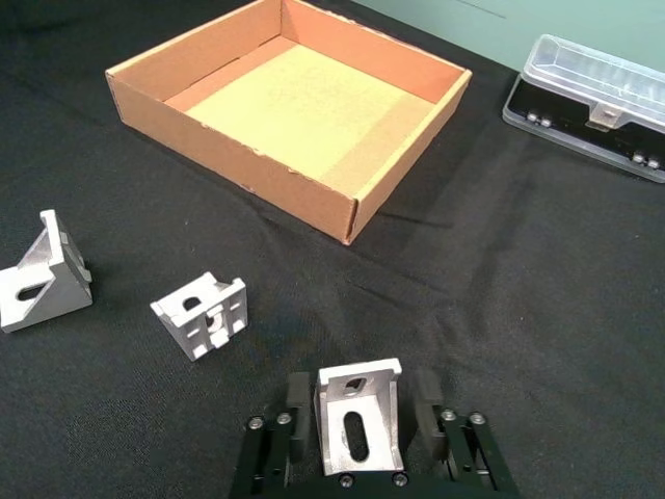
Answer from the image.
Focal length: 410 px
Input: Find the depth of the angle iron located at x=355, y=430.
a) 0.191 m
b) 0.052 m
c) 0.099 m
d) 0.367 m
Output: a)
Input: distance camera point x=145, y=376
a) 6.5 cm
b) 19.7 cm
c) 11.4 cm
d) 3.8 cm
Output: b)
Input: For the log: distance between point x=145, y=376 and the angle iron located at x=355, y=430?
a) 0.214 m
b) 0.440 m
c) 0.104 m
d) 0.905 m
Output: c)
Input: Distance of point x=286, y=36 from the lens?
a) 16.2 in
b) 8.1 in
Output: a)
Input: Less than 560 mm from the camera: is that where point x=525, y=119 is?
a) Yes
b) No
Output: a)
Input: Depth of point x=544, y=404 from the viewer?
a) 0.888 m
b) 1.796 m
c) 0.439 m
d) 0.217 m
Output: d)
